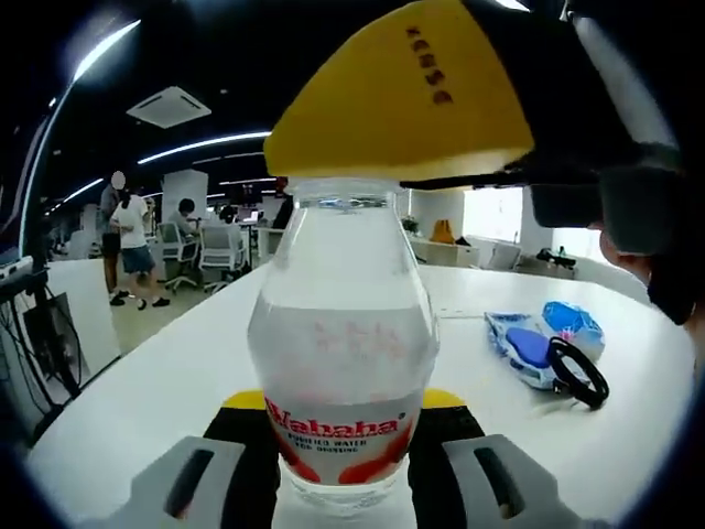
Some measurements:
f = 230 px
Measured from the camera, pixel <180, 142> is 3.01 m away.
From the lens, pixel <220, 148> is about 3.81 m away.
The picture puts pixel <453, 310> at a depth of 0.43 m.
The camera sees pixel <344, 196> at a depth of 0.06 m.
From the lens, pixel <164, 197> is about 3.41 m away.
In the real scene, pixel <453, 310> and pixel <231, 227> are separated by 3.01 m, point to point.
Seen from the camera, pixel <231, 227> lies at a depth of 2.75 m.
